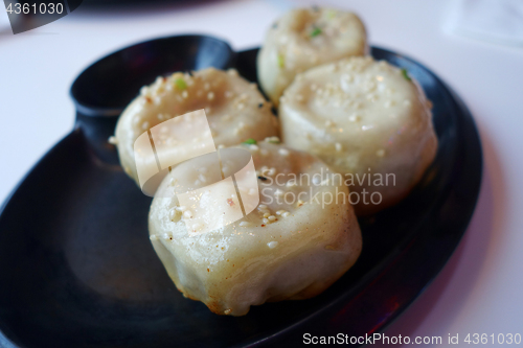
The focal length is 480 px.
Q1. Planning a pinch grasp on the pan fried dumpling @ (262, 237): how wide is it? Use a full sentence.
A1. In reality, the pan fried dumpling @ (262, 237) is 54 mm wide.

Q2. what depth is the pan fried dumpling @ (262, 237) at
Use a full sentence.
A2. Seen from the camera, the pan fried dumpling @ (262, 237) lies at a depth of 126 mm.

